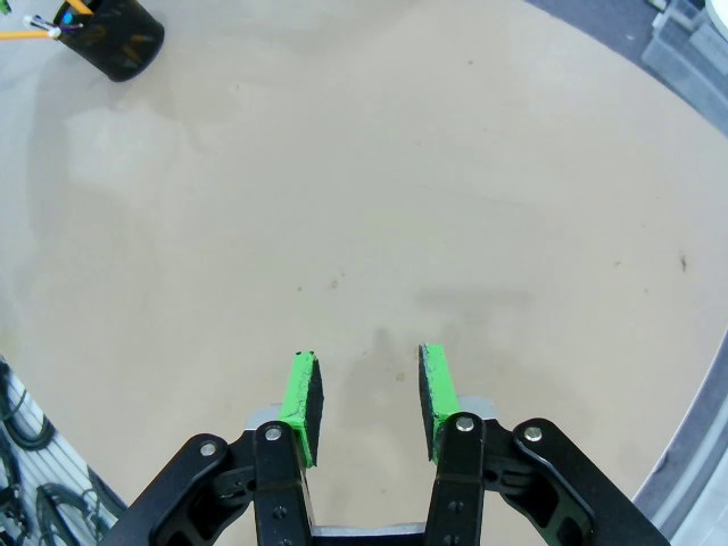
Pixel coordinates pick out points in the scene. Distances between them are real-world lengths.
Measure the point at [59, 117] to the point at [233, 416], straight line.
0.388 meters
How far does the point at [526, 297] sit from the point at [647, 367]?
0.118 meters
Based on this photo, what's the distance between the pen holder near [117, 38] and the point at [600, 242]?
0.451 meters
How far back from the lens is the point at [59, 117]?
0.354 meters
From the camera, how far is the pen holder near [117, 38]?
0.287 meters
